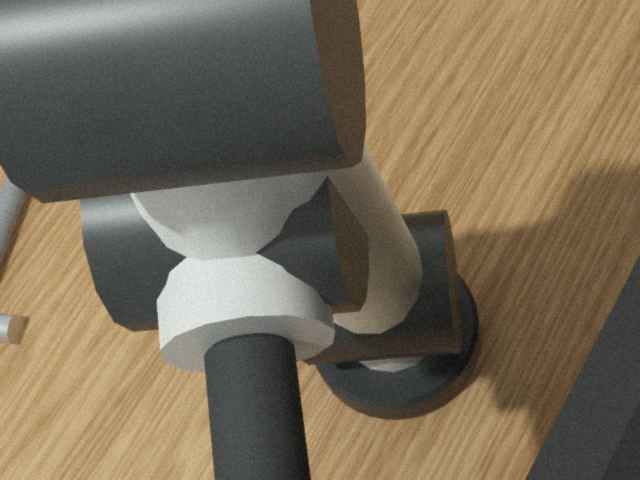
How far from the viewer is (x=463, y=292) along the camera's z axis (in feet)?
2.81

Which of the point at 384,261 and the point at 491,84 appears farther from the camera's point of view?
the point at 491,84

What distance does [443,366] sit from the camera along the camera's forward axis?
831 mm

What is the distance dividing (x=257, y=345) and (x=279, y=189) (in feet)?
0.26

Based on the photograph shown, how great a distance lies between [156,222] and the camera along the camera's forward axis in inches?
17.74

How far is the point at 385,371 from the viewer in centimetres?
84.0

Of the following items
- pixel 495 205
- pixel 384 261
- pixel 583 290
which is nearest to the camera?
pixel 384 261

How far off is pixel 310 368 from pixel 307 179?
468 mm

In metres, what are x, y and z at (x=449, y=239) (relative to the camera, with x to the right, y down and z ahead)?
(0.098, 0.000, 0.791)

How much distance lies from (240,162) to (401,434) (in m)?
0.53

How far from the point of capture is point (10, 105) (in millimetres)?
343

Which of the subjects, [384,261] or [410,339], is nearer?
[384,261]

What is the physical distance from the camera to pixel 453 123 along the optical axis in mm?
980

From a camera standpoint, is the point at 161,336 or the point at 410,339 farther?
the point at 410,339

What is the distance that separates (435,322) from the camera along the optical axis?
74.5 cm

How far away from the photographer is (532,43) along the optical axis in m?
1.00

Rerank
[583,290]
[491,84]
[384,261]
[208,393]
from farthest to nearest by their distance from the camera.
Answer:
[491,84]
[583,290]
[384,261]
[208,393]

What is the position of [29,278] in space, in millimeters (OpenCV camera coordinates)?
(-278, 37, 1002)

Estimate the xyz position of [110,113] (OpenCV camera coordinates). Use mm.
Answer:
(-68, -41, 339)

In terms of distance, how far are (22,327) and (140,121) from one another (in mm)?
680

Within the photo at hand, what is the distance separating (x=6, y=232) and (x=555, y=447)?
0.79 m

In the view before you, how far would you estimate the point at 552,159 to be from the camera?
0.94m

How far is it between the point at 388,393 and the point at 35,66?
54.5 centimetres
